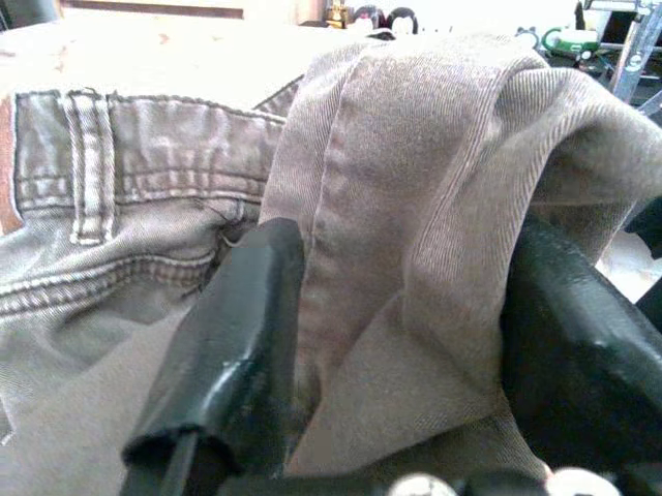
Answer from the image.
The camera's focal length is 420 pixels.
(1) Now find how far the brown cloth at x=414, y=207 is from point x=530, y=233.
Options: 1.4cm | 4.9cm | 2.6cm
Solution: 2.6cm
(2) Any idea how far point x=337, y=373 is from point x=128, y=259?
Options: 7.4cm | 3.5cm | 1.6cm
Solution: 7.4cm
(3) Which is farther away in this picture, point x=128, y=259 or the brown cloth at x=414, y=207?
Options: point x=128, y=259 | the brown cloth at x=414, y=207
Solution: point x=128, y=259
(4) Which sits closer to the camera, point x=95, y=392 or point x=530, y=233, in this frame?
Options: point x=95, y=392 | point x=530, y=233
Solution: point x=530, y=233
(5) How much distance separates the camera from point x=503, y=52?
Options: 26.4cm | 15.0cm | 4.8cm | 8.5cm
Solution: 8.5cm
(6) Depth of point x=404, y=157 from the viewer?
Options: 19.6cm | 4.4cm | 9.3cm
Solution: 9.3cm
(7) At what distance from the camera does point x=337, y=373 appear?
Options: 9.8cm | 43.2cm | 16.0cm | 26.3cm
Solution: 9.8cm
